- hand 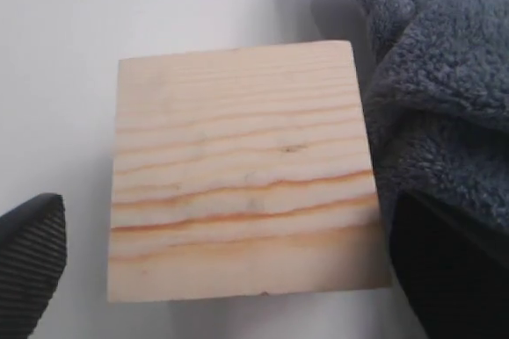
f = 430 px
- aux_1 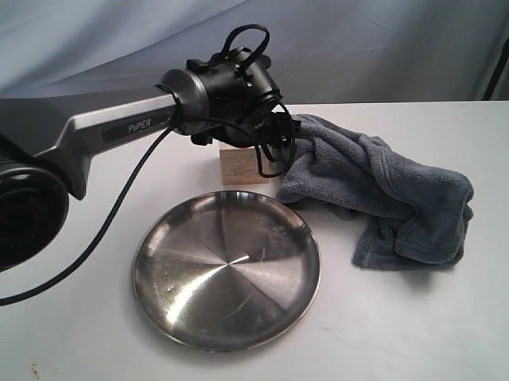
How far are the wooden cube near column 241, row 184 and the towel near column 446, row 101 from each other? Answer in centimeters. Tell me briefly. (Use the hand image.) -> 7.5 cm or so.
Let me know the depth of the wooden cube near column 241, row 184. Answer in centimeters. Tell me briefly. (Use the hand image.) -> Around 13.2 cm.
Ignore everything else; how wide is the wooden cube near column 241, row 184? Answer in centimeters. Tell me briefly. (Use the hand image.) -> Approximately 8.0 cm.
